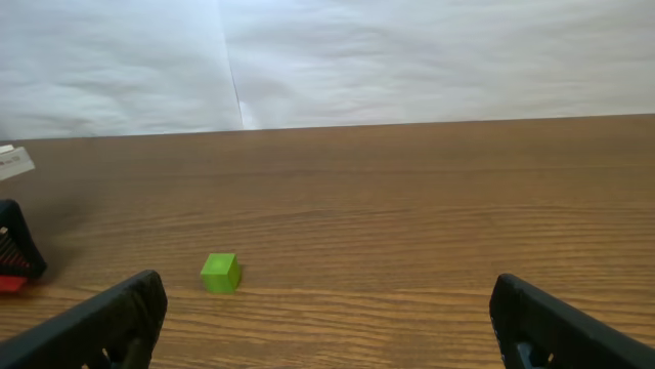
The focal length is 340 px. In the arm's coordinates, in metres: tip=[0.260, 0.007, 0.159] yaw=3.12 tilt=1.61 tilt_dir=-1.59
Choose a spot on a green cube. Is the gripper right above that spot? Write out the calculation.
Green cube: pixel (221, 271)
Where the gripper would land: below the picture
Error right in the picture ≈ -0.121 m
Error up in the picture ≈ 0.145 m
Picture right, in the arm's axes = (cos(yaw), sin(yaw)) = (cos(3.12), sin(3.12)) = (-1.000, 0.022)
Picture up, in the arm's axes = (-sin(yaw), cos(yaw)) = (-0.022, -1.000)
Move = error right × picture right + error up × picture up = -0.121 × (-1.000, 0.022) + 0.145 × (-0.022, -1.000) = (0.118, -0.148) m
Goal = tip + move = (0.260, 0.007) + (0.118, -0.148) = (0.378, -0.141) m
Length of the move = √(0.118² + (-0.148)²) = 0.189 m
Lined up (within 0.02 m)? 0.189 ≥ 0.02, so no
